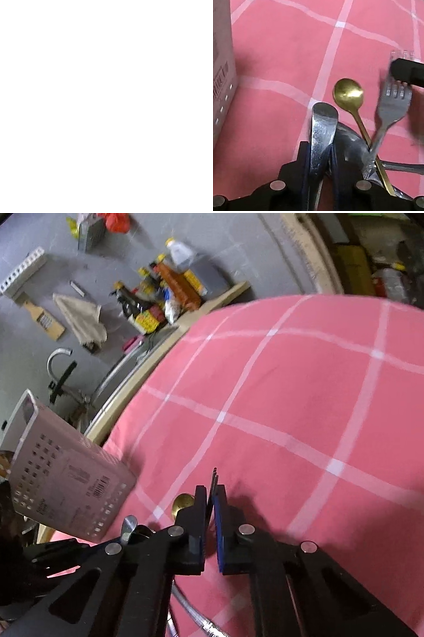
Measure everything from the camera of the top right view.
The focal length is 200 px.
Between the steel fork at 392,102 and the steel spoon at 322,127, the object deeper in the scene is the steel fork.
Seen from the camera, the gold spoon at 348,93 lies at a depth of six inches.
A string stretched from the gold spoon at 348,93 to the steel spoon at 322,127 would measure two inches.
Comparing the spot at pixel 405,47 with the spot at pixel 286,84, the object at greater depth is the spot at pixel 405,47.
